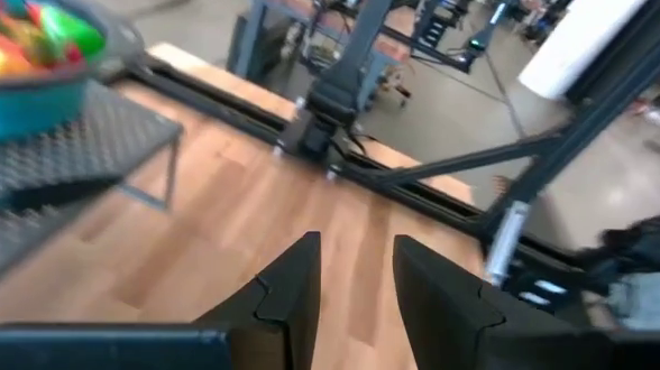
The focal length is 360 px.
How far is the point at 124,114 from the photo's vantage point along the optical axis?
37.6cm

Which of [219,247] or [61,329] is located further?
[219,247]

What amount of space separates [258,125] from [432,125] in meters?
2.708

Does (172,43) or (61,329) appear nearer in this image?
(61,329)

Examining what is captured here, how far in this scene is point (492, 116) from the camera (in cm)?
390.7

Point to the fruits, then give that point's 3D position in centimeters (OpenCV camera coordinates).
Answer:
[29,31], at (-25.2, -12.9, 29.9)

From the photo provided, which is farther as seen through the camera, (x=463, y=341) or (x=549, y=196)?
(x=549, y=196)

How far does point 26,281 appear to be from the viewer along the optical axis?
13.75 inches

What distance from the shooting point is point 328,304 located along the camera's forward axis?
467mm

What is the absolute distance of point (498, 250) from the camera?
0.632m

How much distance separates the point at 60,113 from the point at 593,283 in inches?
34.67

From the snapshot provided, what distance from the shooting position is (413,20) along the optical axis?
1.771 m

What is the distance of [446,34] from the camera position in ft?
7.383

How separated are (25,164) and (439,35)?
7.571 feet

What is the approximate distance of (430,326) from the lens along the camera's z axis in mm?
77

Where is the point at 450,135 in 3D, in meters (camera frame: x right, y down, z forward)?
(1.032, -0.428, 3.139)

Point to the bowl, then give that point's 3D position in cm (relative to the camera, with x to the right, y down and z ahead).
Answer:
(8, 104), at (-24.1, -6.0, 26.6)

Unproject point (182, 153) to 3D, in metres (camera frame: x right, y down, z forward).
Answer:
(-0.233, -0.050, 0.568)

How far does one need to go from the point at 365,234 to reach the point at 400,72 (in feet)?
10.849
